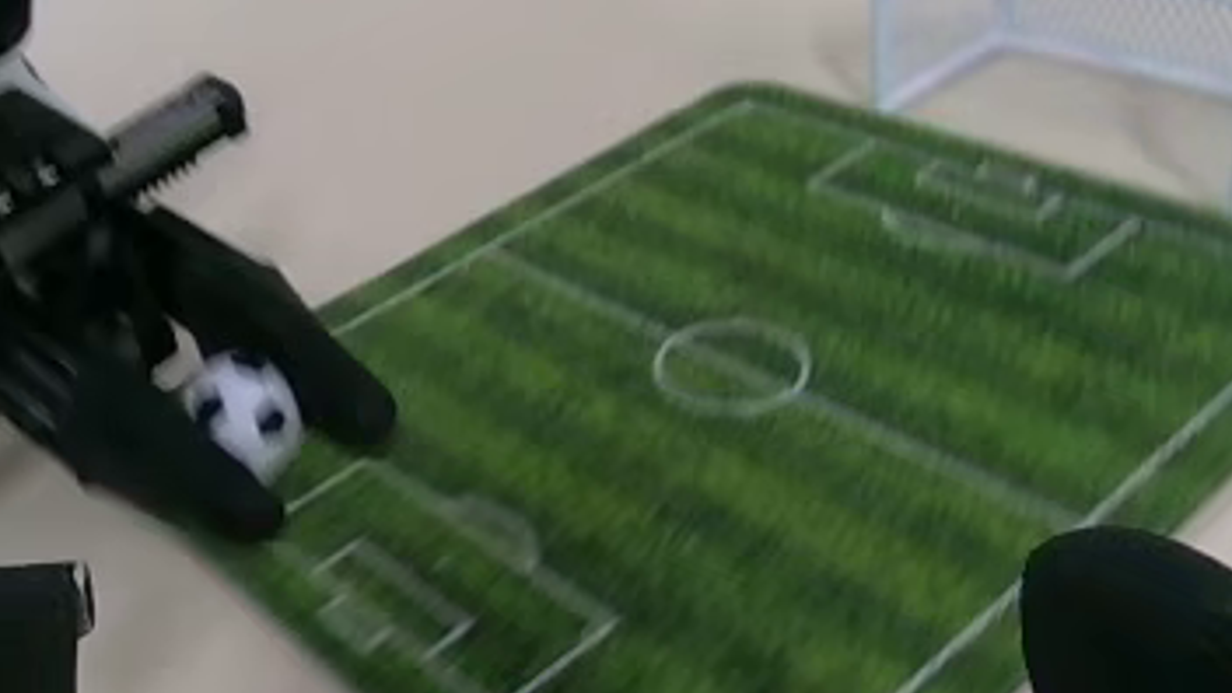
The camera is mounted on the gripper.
**Question:** teleop here, will the soccer ball fit between the pads at 13 mm open? Yes or no?
**Answer:** No.

**Question:** Depth estimate for the soccer ball, please. No need to be exact.
**Answer:** 248 mm.

